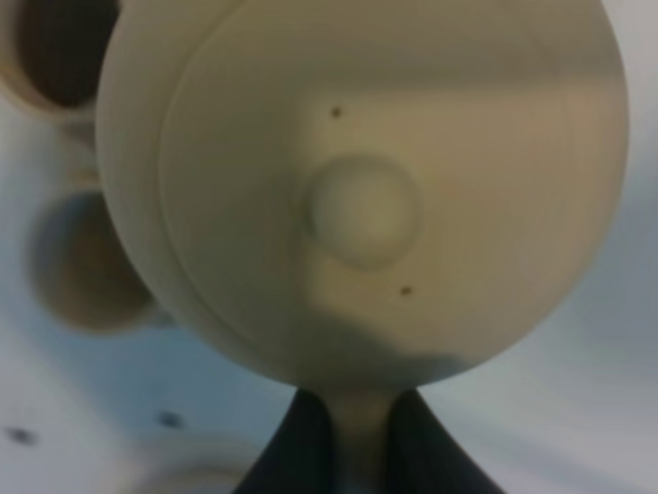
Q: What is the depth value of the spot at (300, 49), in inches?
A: 3.3 in.
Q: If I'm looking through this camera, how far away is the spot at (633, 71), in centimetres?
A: 23.4 cm.
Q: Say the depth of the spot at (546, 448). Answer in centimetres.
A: 25.8 cm.
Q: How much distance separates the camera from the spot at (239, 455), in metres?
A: 0.286 m.
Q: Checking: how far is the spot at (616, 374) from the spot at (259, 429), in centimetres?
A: 15.1 cm.
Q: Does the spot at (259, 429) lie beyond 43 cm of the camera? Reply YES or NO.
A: NO.
